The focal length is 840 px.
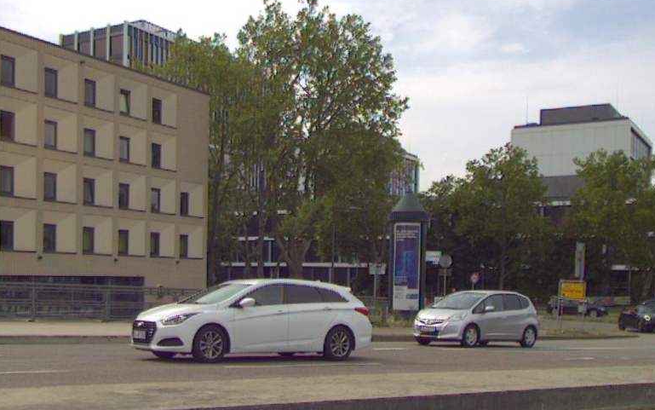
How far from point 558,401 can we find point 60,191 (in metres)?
41.0

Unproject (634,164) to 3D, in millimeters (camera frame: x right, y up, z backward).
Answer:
(25382, 3003, -75807)

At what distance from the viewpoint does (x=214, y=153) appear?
228ft

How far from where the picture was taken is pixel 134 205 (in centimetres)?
5181

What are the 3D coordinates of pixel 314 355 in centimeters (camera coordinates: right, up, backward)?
(-24, -260, -1512)

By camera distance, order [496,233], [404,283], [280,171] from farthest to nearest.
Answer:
1. [496,233]
2. [280,171]
3. [404,283]

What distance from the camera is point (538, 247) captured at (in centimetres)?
8186

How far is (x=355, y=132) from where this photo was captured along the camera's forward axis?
64924mm

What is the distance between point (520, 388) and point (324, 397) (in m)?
2.52

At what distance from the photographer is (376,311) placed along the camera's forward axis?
16.4 m

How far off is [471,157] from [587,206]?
1116 centimetres

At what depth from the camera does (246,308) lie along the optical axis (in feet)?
47.4

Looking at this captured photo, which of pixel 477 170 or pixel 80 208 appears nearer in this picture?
pixel 80 208

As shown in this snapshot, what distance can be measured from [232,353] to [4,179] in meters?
32.8

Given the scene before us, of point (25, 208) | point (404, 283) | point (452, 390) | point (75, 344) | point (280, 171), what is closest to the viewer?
point (452, 390)

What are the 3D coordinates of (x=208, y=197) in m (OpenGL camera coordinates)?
(-10.43, 0.70, -72.51)

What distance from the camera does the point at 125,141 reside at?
169 ft

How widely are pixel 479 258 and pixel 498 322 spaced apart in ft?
196

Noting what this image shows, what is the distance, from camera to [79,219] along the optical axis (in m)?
47.6

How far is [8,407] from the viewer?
5664 millimetres

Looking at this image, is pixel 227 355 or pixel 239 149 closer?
pixel 227 355

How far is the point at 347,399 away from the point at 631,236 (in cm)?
7286

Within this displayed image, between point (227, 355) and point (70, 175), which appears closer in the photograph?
point (227, 355)
